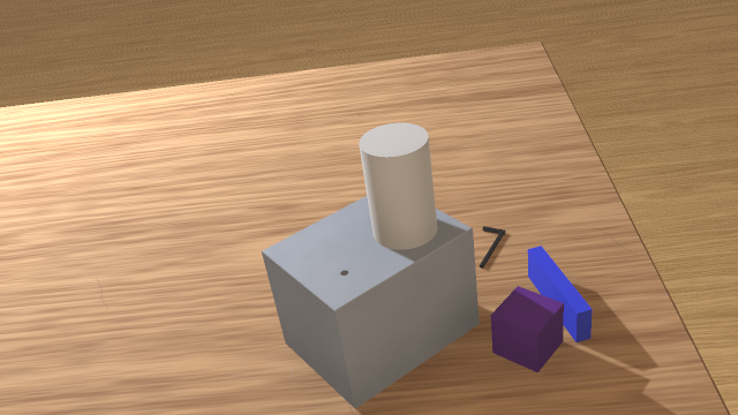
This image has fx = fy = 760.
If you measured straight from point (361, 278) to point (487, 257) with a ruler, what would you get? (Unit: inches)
5.5 inches
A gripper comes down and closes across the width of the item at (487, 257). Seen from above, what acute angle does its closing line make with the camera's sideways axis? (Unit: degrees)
33 degrees
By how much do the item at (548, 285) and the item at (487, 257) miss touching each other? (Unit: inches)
1.2 inches
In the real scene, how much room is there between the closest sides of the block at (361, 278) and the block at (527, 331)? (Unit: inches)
0.8 inches
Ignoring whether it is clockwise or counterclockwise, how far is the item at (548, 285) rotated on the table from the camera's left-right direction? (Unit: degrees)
75 degrees
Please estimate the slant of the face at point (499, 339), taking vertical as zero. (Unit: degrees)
0 degrees
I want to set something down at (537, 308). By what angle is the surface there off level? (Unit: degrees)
0 degrees
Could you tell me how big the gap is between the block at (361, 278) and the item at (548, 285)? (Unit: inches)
1.8 inches
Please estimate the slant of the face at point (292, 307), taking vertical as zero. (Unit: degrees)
0 degrees
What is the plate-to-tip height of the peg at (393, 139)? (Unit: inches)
2.3 inches
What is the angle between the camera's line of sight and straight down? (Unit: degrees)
57 degrees
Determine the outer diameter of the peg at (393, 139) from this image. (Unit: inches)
1.4 inches
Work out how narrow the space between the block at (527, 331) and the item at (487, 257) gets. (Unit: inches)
2.3 inches
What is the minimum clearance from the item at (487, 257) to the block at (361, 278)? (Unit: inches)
1.5 inches
